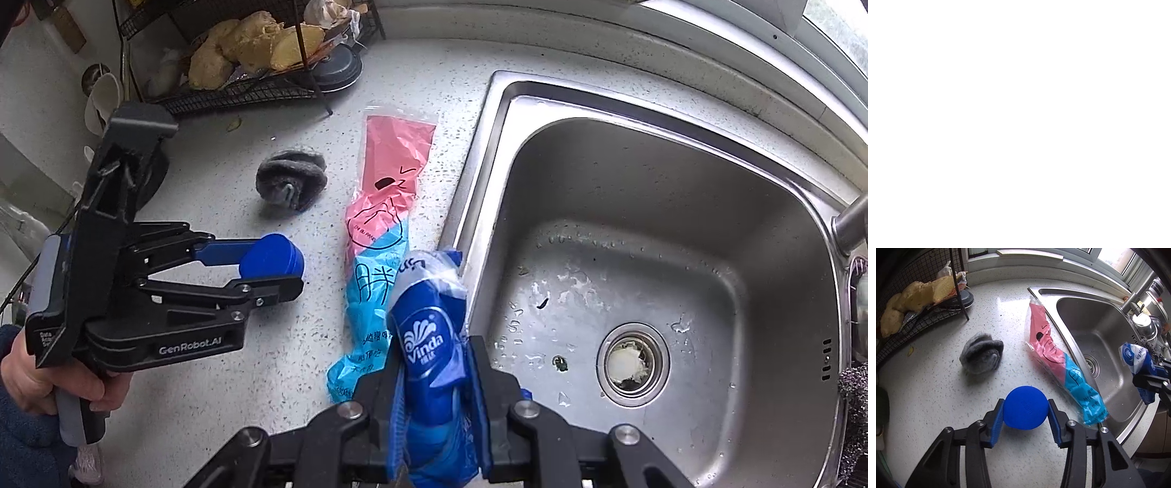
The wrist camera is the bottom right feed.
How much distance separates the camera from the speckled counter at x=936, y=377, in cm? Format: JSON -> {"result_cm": 14.0}
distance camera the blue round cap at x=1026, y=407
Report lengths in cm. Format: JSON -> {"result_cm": 10.7}
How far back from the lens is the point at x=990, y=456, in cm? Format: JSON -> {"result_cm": 11.5}
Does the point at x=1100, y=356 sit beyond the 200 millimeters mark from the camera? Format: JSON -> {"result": true}
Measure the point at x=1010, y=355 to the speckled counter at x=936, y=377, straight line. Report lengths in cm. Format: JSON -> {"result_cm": 12.7}
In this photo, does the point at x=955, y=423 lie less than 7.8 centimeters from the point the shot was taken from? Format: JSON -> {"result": false}
